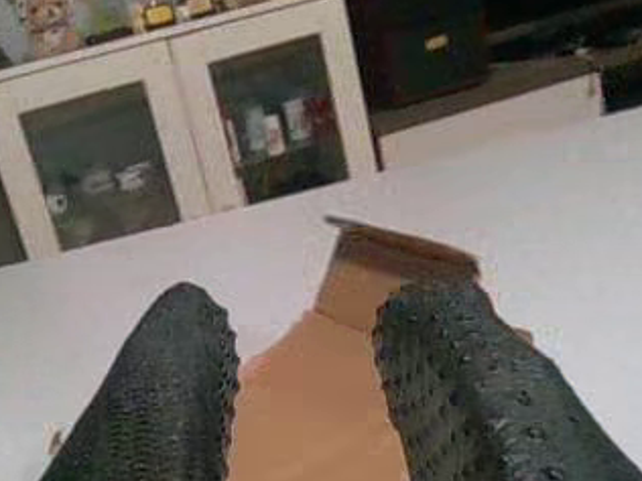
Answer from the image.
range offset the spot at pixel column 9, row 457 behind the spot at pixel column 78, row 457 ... 322 mm
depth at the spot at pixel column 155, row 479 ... 64 mm
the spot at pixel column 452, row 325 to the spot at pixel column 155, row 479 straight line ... 36 mm
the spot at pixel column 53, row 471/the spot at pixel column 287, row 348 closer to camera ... The spot at pixel column 53, row 471
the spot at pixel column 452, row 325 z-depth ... 85 mm
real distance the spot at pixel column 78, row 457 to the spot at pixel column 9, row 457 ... 359 mm
